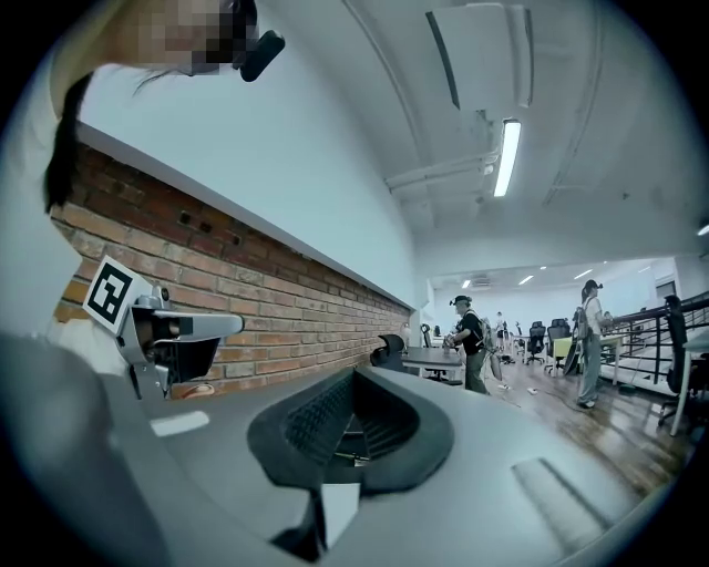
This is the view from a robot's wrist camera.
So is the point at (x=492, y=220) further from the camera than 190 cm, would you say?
Yes.
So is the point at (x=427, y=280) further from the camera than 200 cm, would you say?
Yes.
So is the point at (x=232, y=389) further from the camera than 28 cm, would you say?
Yes.
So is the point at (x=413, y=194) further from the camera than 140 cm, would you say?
Yes.
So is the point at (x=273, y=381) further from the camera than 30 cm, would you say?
Yes.
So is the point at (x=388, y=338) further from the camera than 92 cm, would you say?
Yes.
